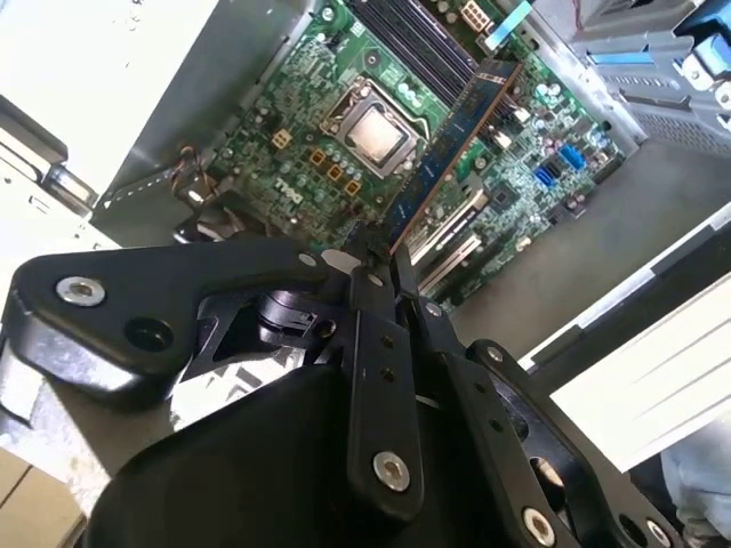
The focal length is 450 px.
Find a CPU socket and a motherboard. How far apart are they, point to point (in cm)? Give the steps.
CPU socket: pixel (367, 120), depth ≈ 34.7 cm
Motherboard: pixel (321, 154), depth ≈ 36.0 cm
Gap across the image ≈ 4.3 cm
Depth gap = 36.0 - 34.7 = 1.3 cm
Distance = √(gap across the image² + depth gap²) = √(4.3² + 1.3²) = 4.5 cm
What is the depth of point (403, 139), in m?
0.352
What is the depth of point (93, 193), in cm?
24.3
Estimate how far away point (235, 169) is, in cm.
37.0
